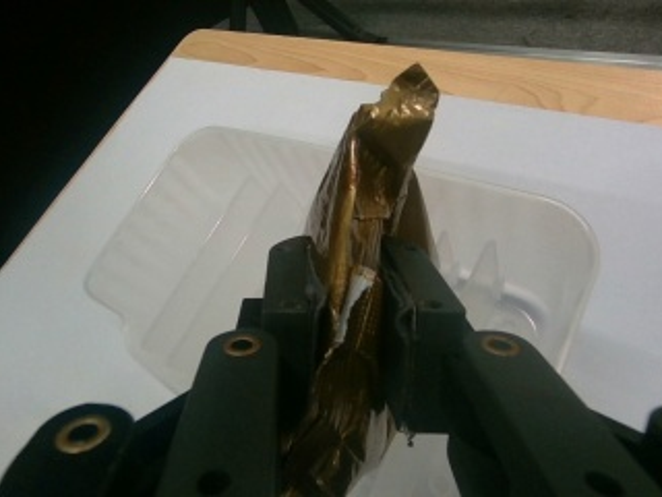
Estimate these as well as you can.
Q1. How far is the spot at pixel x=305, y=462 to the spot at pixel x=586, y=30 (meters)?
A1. It comes to 1.345 meters.

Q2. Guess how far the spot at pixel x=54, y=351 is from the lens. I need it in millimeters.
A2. Roughly 360 millimeters.

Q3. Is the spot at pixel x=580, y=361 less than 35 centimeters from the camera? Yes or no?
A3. yes

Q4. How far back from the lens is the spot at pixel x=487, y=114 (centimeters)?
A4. The depth is 31.9 centimeters.

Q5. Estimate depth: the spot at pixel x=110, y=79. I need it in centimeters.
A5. It's 56.3 centimeters away.

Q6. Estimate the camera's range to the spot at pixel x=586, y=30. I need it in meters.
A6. Somewhere near 1.126 meters.

